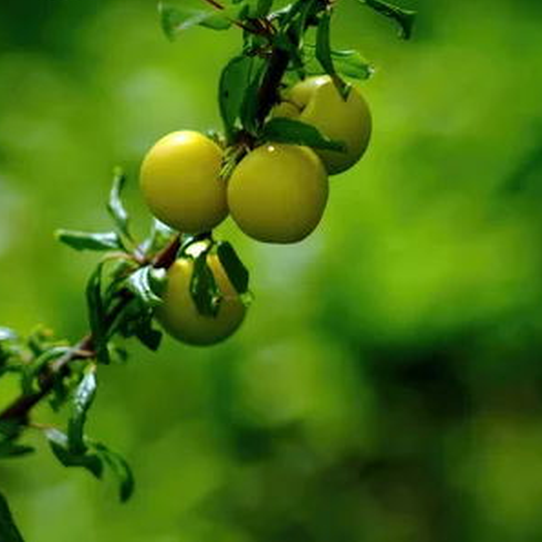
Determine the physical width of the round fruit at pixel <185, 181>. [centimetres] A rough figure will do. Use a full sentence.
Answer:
The true width of the round fruit at pixel <185, 181> is 2 centimetres.
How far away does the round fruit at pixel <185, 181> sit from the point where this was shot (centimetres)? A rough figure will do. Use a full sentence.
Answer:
From where the picture was taken, the round fruit at pixel <185, 181> is about 55 centimetres away.
